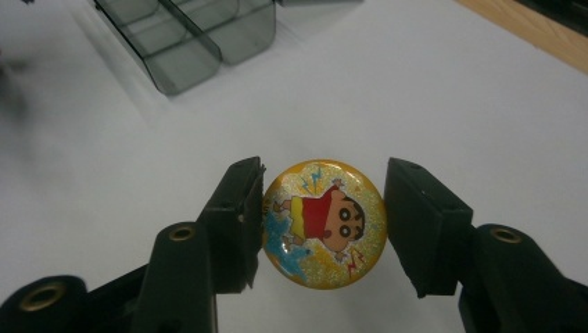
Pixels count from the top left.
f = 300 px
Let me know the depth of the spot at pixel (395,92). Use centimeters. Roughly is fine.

~27 cm

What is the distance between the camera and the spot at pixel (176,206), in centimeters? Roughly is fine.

~21 cm

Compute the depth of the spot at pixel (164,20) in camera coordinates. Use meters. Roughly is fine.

~0.31 m

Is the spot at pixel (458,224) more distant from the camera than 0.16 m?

no

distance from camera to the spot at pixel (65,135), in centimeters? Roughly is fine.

~24 cm

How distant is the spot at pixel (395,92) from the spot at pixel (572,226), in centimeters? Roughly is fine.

~16 cm

